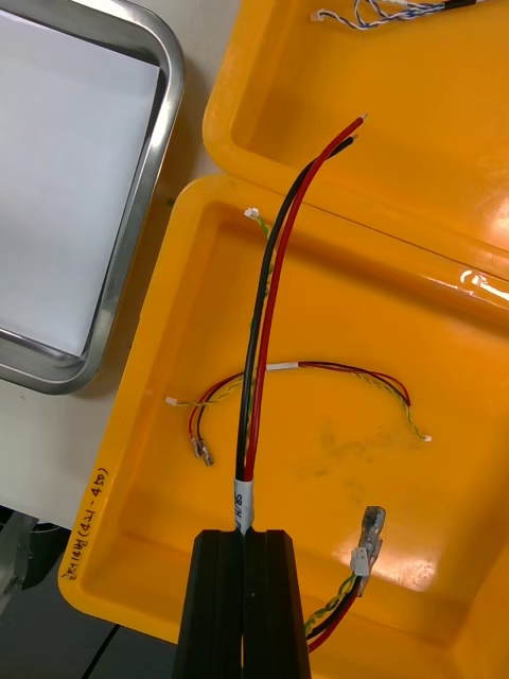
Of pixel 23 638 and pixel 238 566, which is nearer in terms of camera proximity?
pixel 238 566

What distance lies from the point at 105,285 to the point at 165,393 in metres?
0.091

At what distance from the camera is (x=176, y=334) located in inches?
12.17

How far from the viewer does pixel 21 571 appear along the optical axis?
61.8cm

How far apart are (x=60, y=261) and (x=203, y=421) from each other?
16.0cm

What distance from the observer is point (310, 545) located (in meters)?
0.344

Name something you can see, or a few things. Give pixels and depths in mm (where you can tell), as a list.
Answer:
- yellow bin (445, 317): 303 mm
- black-and-red cable (275, 288)

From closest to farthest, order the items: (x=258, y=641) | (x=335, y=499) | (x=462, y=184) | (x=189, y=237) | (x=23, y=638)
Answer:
(x=258, y=641), (x=189, y=237), (x=462, y=184), (x=335, y=499), (x=23, y=638)

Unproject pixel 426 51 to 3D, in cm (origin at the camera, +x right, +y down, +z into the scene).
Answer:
(11.8, -18.8, 27.0)

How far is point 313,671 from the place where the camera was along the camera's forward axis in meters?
0.295

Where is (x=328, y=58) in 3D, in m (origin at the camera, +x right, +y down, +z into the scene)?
(0.055, -0.185, 0.274)

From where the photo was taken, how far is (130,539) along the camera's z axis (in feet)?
1.132

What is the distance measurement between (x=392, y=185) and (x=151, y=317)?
0.615 feet

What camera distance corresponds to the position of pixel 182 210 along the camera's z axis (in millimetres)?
234

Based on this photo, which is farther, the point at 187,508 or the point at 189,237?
the point at 187,508

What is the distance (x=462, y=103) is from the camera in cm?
27.5

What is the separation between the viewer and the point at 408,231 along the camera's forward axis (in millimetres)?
233

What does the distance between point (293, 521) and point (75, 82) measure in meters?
0.364
